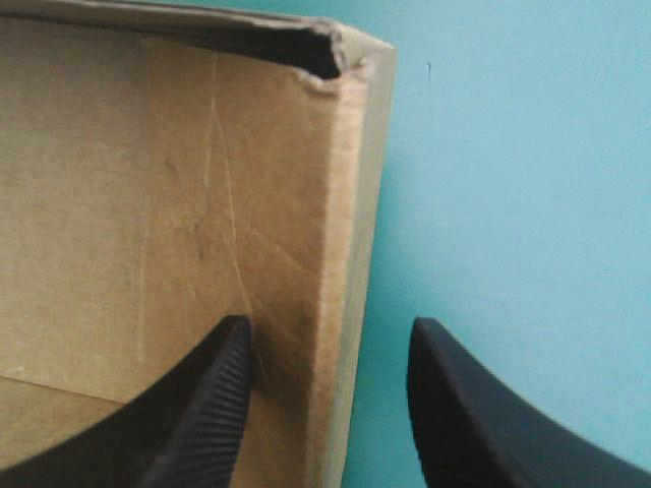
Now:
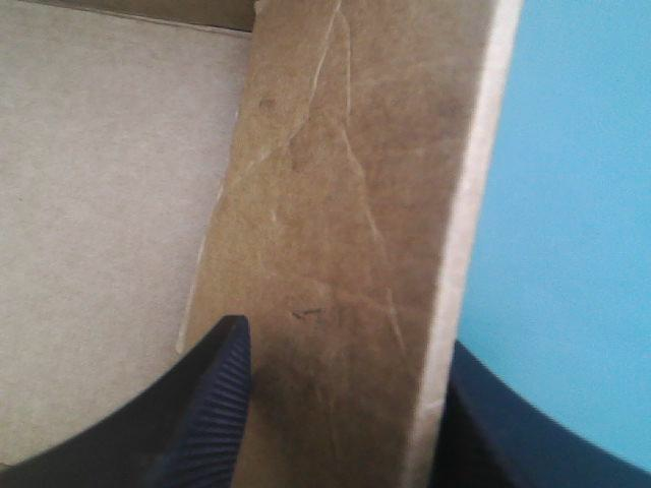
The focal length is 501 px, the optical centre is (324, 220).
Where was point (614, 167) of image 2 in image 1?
[535, 154]
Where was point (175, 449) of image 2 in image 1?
on the gripper
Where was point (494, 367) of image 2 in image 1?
[449, 307]
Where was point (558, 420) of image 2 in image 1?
[498, 345]
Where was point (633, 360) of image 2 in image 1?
[554, 298]
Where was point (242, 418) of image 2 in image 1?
on the gripper
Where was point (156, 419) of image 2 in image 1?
on the gripper
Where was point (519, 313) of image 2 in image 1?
[466, 266]
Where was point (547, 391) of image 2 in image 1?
[489, 324]
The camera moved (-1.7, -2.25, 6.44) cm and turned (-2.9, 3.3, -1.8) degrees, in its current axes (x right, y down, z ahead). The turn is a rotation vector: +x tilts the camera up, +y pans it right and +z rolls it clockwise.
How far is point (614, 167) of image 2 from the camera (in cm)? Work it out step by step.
In image 1: (535, 154)
Lens distortion: small
With the camera's turn undone = (535, 154) rotated by (2.9, -3.3, 1.8) degrees = (506, 136)
Parallax in x = 506 − 614 = -108 px
Pixels from centre = 506 − 324 = 182 px
Depth = (focal length × move right − pixels from centre × move ahead) / parallax = (501 × (-1.7) − 182 × 6.44) / (-108) = (-851.7 − 1172.08) / (-108) = -2023.78 / (-108) = 18.7 cm
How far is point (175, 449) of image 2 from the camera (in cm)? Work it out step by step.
In image 1: it moves with the camera, so can't triangulate
Estimated depth ≈ 6.7 cm
